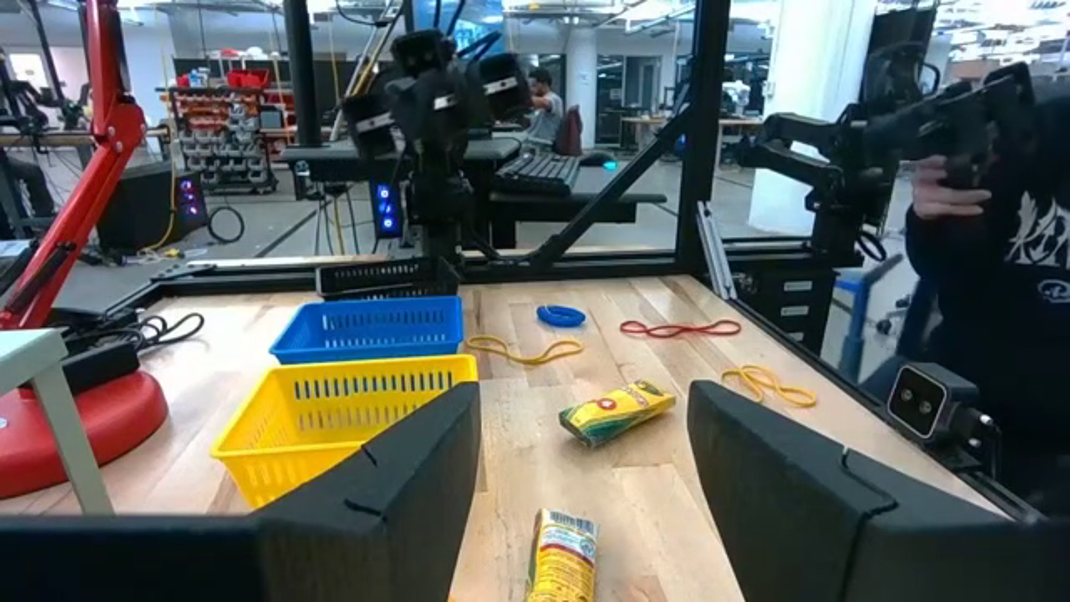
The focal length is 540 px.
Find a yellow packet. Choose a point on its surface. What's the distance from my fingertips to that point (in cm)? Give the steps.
Where the fingertips would meet: pixel (589, 401), depth ≈ 11.0 cm
Yellow packet: pixel (565, 534), depth ≈ 28.7 cm
Ahead = object depth − fingertip depth = 28.7 − 11.0 = 17.7 cm
Right of the fingertips ≈ 0.4 cm
Down from the fingertips ≈ 10.2 cm
Distance = √(ahead² + right² + down²) = √(17.7² + 0.4² + 10.2²) = 20.4 cm
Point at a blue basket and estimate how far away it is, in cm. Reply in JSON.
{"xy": [340, 331], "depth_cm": 53.2}
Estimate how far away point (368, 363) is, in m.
0.400
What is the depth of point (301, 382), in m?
0.395
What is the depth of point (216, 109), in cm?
453.8
